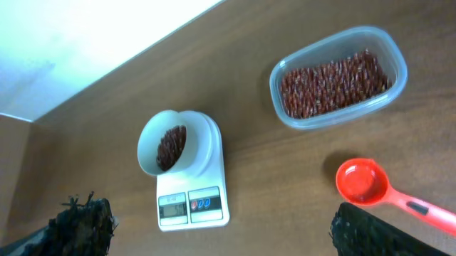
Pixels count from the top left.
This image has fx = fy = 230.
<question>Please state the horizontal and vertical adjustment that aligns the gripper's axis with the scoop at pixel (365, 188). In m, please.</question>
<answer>Shift 0.185 metres right and 0.130 metres down.</answer>
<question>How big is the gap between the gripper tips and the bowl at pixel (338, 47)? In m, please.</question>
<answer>0.321 metres from the fingertips.</answer>
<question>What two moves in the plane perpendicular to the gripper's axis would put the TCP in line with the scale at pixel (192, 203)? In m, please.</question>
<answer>Move the gripper 0.062 metres left and 0.227 metres down.</answer>
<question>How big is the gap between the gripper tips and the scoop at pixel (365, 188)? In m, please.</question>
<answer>0.286 metres from the fingertips.</answer>
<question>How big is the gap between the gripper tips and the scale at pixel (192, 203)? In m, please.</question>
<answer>0.343 metres from the fingertips.</answer>
